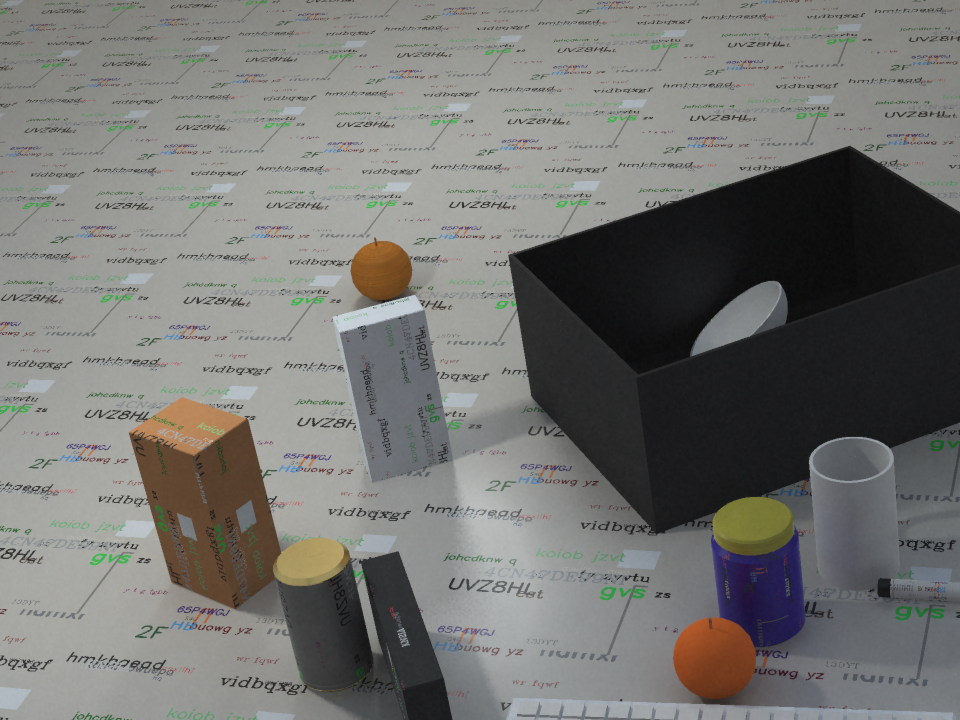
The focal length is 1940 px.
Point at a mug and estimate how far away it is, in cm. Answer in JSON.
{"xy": [855, 512], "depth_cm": 164.4}
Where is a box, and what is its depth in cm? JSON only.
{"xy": [393, 387], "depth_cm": 191.2}
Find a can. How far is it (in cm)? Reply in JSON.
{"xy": [323, 614], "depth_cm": 163.0}
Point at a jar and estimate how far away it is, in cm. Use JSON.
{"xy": [759, 569], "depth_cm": 159.1}
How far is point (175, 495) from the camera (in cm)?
177.2
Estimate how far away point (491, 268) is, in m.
2.329
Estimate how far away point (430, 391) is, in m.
1.926
